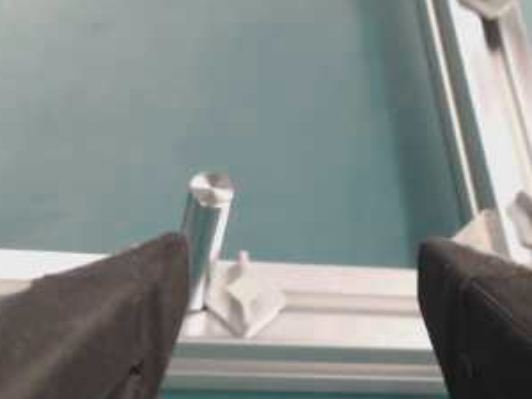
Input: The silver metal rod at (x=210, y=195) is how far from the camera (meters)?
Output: 0.300 meters.
